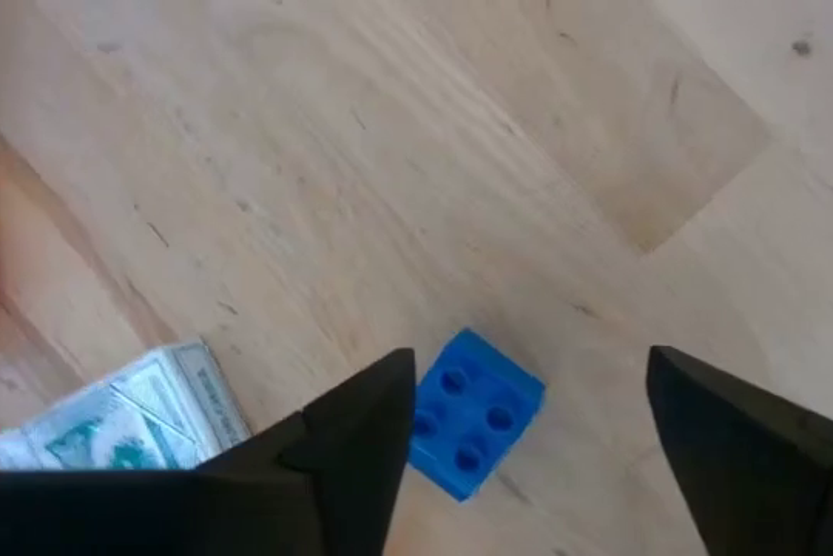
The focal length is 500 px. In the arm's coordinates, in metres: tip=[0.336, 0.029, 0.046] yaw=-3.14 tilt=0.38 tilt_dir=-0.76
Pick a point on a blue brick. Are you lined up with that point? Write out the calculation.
Blue brick: at (472, 410)
Going straight down, the gripper lands at: (555, 329)
Error right in the image ≈ -0.018 m
Error up in the image ≈ -0.018 m
Image right, in the arm's axes = (cos(yaw), sin(yaw)) = (cos(-3.14), sin(-3.14)) = (-1.000, -0.002)
Image up, in the arm's axes = (-sin(yaw), cos(yaw)) = (0.002, -1.000)
Move = error right × image right + error up × image up = -0.018 × (-1.000, -0.002) + (-0.018) × (0.002, -1.000) = (0.018, 0.018) m
Target = tip + move = (0.336, 0.029) + (0.018, 0.018) = (0.354, 0.047) m
Length of the move = √(0.018² + 0.018²) = 0.025 m
Lined up (within 0.02 m)? 0.025 ≥ 0.02, so no
